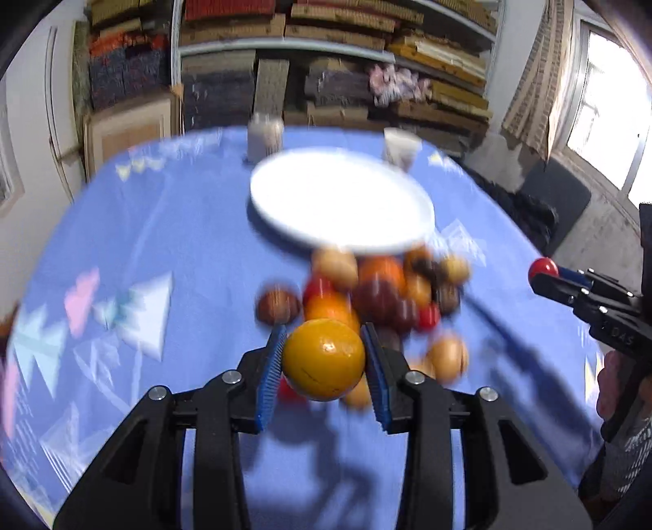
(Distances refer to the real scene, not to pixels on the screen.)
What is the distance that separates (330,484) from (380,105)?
1.47m

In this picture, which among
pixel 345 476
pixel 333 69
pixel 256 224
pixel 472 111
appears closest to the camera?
pixel 345 476

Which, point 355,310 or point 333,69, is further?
point 333,69

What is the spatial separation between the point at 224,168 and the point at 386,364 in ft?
1.41

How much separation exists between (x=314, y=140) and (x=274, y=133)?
172 millimetres

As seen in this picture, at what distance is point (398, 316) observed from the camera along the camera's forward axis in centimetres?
20.1

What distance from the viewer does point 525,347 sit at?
0.694 feet

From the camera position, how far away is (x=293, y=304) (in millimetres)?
208

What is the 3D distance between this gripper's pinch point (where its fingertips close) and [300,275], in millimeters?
131

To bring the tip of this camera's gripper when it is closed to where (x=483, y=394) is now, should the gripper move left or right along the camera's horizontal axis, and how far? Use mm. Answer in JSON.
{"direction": "right", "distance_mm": 50}

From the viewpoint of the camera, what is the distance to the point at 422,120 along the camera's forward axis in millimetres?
1209

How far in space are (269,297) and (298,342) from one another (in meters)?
0.12

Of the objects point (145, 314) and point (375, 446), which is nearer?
point (375, 446)

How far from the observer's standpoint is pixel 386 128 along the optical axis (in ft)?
4.26

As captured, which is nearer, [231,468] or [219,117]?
[231,468]

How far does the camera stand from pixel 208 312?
0.696ft

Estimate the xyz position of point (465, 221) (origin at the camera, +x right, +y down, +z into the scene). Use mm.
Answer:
(250, -81, 379)

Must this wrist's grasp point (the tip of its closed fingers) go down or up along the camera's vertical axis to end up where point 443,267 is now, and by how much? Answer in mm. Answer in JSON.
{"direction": "up", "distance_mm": 36}

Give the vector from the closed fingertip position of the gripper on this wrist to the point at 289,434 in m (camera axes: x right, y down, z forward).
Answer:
(-0.023, 0.086, 0.022)

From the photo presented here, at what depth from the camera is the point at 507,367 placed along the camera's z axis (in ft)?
0.66

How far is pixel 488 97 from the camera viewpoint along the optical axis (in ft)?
3.74

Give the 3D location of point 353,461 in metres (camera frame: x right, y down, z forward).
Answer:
(0.023, 0.140, 0.141)

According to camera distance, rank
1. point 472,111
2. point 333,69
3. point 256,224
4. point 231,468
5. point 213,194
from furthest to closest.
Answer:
point 472,111 > point 333,69 > point 213,194 > point 256,224 > point 231,468

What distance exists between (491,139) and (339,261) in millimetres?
1811

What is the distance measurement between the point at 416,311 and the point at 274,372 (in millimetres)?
156

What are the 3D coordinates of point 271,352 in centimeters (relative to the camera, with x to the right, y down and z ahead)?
(-1.9, 3.1, 8.9)

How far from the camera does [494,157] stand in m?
1.31
